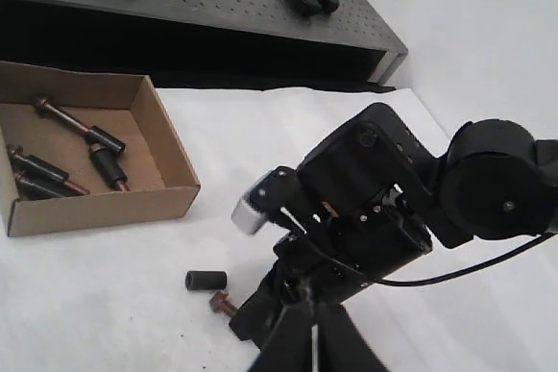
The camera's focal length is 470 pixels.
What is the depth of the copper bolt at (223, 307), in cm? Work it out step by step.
Real size ≈ 2.5 cm
Opposite edges: (215, 293), (229, 317)
Size in the image = √((229 − 215)² + (317 − 293)²) = 28 px
Depth = focal length × real size ÷ size in the image = 470 × 2.5 ÷ 28 = 42.0 cm
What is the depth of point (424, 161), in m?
0.302
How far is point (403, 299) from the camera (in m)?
0.571
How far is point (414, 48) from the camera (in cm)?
93.7
